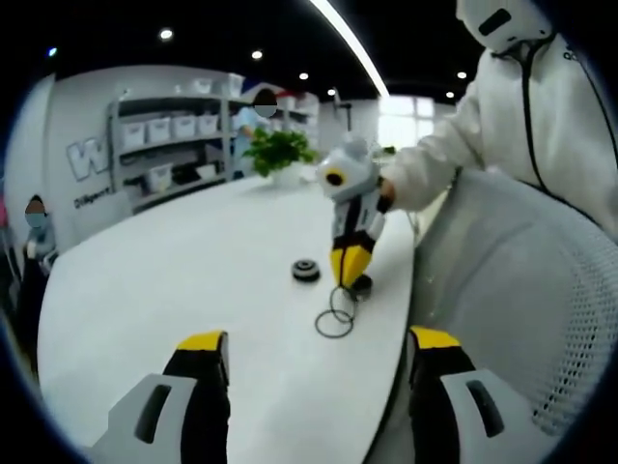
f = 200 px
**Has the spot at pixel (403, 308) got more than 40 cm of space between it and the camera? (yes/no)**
no

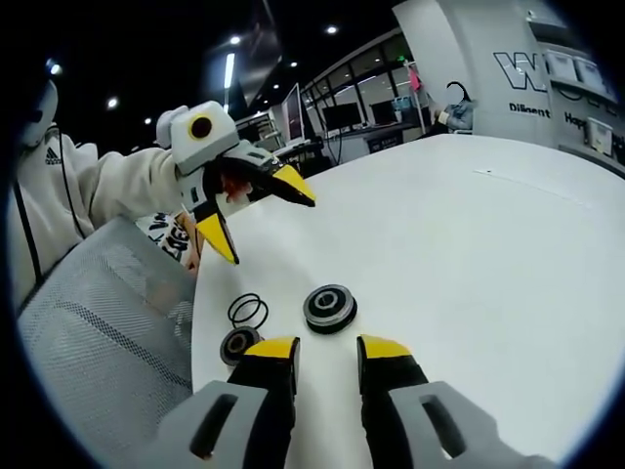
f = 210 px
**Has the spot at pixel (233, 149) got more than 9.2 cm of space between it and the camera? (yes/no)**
yes

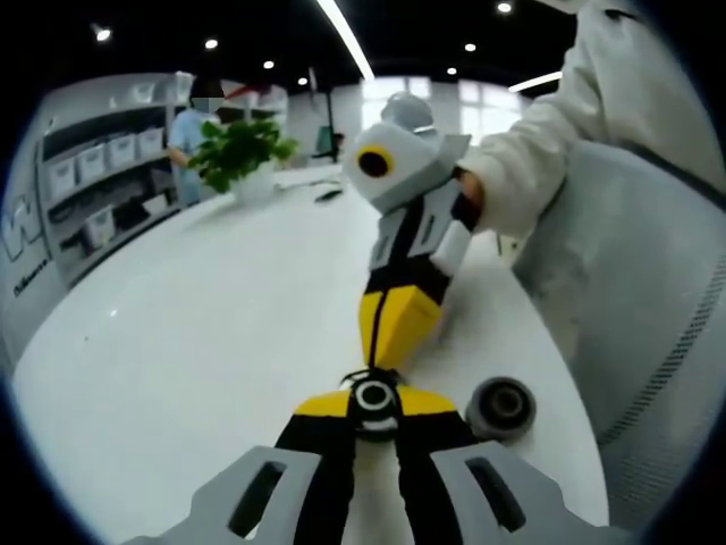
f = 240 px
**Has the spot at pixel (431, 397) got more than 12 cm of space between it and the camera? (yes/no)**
no

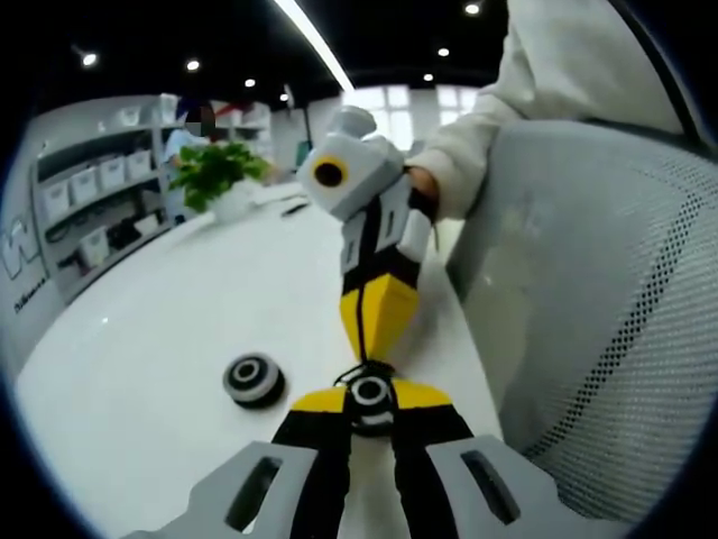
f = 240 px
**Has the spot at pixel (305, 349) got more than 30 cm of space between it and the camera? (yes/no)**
no

